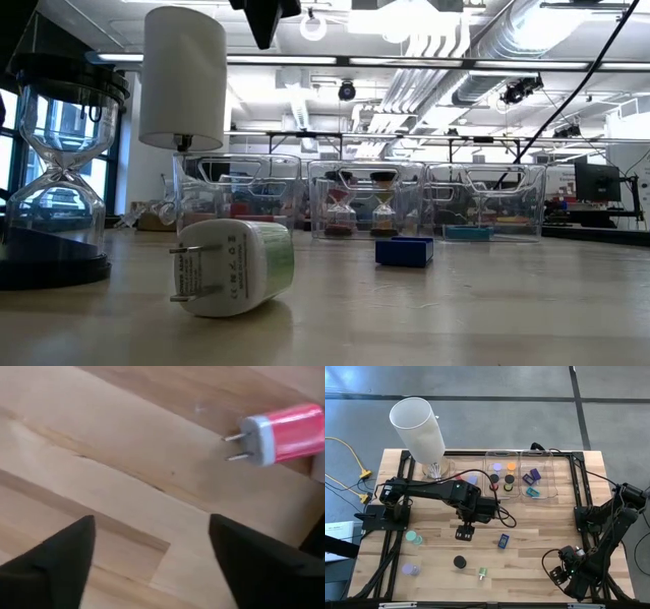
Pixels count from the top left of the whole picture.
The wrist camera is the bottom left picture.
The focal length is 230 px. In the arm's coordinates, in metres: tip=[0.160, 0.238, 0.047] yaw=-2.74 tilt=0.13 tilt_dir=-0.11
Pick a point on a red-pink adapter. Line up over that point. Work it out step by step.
Red-pink adapter: at (285, 434)
Going straight down, the gripper lands at: (158, 486)
Gap right in the image ≈ 0.068 m
Gap up in the image ≈ 0.041 m
Image right, in the arm's axes = (cos(yaw), sin(yaw)) = (cos(-2.74), sin(-2.74)) = (-0.920, -0.391)
Image up, in the arm's axes = (-sin(yaw), cos(yaw)) = (0.391, -0.920)
Move = gap right × image right + gap up × image up = 0.068 × (-0.920, -0.391) + 0.041 × (0.391, -0.920) = (-0.047, -0.064) m
Goal = tip + move = (0.160, 0.238) + (-0.047, -0.064) = (0.113, 0.174) m
Distance to move = √((-0.047)² + (-0.064)²) = 0.079 m
Lined up before the move (within 0.02 m)? 0.079 ≥ 0.02, so no
